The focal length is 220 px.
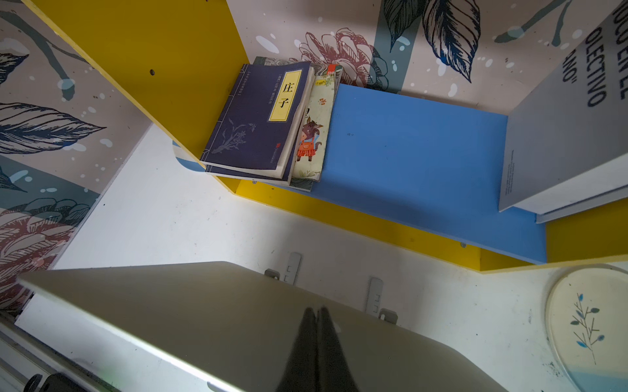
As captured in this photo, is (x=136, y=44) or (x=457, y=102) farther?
(x=457, y=102)

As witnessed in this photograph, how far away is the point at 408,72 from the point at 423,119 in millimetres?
248

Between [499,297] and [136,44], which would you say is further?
[499,297]

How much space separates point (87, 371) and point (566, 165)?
2.443 ft

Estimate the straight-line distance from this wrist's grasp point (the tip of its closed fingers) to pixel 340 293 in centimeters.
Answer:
33.1

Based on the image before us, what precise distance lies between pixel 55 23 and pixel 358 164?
32.0 centimetres

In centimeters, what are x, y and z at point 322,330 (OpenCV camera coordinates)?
(0.3, 4.6, 7.9)

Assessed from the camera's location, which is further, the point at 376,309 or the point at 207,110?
the point at 376,309

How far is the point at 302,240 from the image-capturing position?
17.36 inches

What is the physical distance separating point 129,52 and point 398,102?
354 millimetres

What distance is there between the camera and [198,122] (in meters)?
0.330

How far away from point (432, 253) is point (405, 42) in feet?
1.377

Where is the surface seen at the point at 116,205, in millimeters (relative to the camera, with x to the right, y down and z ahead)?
(-457, 26, 505)

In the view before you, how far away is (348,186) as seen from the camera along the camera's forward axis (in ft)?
1.044

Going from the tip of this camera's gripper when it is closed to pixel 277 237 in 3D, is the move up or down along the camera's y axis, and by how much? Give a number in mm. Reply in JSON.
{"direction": "down", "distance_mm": 33}

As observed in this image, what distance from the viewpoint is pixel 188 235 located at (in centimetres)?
46.5

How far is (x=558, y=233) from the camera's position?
258mm

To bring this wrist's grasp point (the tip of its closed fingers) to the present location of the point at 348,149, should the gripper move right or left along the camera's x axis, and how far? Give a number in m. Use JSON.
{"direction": "right", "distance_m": 0.051}

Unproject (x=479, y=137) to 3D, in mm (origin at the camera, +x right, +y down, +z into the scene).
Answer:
(245, -78, 328)

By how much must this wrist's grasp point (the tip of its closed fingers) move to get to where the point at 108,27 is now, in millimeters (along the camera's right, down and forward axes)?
(-190, -192, 106)

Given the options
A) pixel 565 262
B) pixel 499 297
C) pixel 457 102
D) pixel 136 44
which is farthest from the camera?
pixel 457 102

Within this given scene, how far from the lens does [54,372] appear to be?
38.9 centimetres

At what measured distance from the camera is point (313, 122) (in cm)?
34.8

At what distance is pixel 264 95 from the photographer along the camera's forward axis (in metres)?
0.352

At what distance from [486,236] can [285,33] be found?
58.2cm

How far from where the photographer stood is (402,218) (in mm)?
297

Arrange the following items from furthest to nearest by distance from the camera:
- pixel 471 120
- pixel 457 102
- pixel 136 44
pixel 457 102 > pixel 471 120 > pixel 136 44
